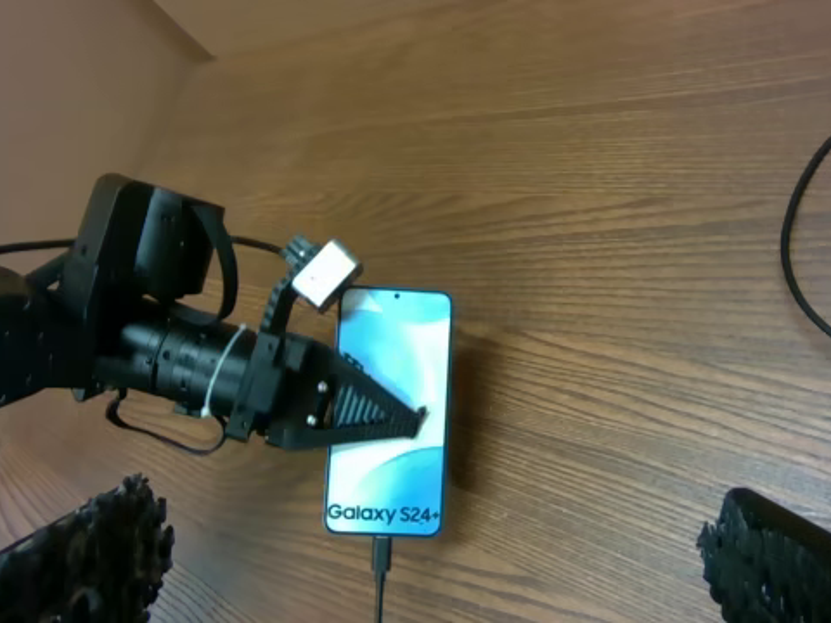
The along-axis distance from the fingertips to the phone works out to 206 millimeters.
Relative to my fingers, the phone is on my left.
